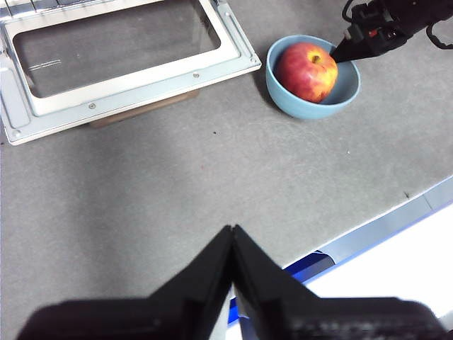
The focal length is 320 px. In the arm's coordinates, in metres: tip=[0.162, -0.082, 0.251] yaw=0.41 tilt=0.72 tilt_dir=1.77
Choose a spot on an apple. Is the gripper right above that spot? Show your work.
Apple: at (306, 63)
Going straight down, the gripper lands at: (193, 273)
Offset right in the picture ~ 0.124 m
Offset up in the picture ~ 0.240 m
Picture right, in the arm's axes = (cos(yaw), sin(yaw)) = (cos(0.41), sin(0.41)) = (0.917, 0.399)
Picture up, in the arm's axes = (-sin(yaw), cos(yaw)) = (-0.399, 0.917)
Move = offset right * picture right + offset up * picture up = 0.124 * (0.917, 0.399) + 0.240 * (-0.399, 0.917) = (0.018, 0.270) m
Goal = tip + move = (0.162, -0.082) + (0.018, 0.270) = (0.180, 0.188) m
Length of the move = sqrt(0.018**2 + 0.270**2) = 0.271 m
Lined up (within 0.02 m)? 0.271 >= 0.02, so no
